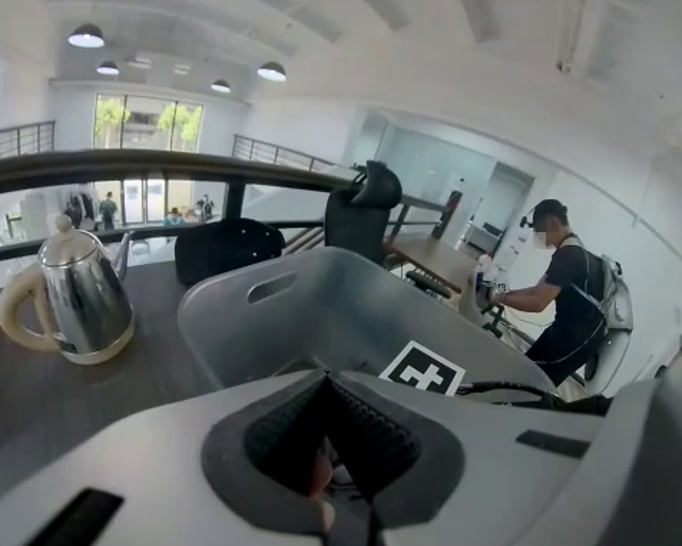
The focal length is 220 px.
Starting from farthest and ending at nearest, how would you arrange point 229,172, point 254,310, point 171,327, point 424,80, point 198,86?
point 198,86 → point 424,80 → point 229,172 → point 171,327 → point 254,310

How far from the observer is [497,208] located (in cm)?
490.2

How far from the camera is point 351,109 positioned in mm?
3496

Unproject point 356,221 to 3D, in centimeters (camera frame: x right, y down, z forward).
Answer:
(5.8, -19.3, 79.3)

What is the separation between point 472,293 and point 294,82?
18.097ft

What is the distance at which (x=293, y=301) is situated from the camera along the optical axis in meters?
0.288

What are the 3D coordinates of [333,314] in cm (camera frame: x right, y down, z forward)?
(-1.3, 6.9, 35.3)

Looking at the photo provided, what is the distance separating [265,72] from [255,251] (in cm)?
400.2

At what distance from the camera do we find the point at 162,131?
4164mm

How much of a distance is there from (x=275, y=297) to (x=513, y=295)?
134.5 centimetres

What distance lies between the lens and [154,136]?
4.091 m

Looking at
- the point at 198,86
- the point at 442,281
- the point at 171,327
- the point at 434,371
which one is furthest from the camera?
the point at 198,86

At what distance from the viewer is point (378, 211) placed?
927mm

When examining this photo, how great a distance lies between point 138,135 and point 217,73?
8.877ft

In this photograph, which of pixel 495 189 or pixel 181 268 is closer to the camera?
pixel 181 268

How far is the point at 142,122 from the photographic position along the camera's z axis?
3.609 metres

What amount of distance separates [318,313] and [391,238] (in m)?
1.305

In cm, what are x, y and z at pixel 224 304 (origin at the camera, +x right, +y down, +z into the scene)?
(-10.8, 3.0, 18.3)

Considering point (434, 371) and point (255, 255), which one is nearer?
point (434, 371)

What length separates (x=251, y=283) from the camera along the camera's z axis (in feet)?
0.682

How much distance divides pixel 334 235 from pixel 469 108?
327.9cm

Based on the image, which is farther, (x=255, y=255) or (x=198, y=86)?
(x=198, y=86)

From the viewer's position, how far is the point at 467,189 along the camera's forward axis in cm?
405.5
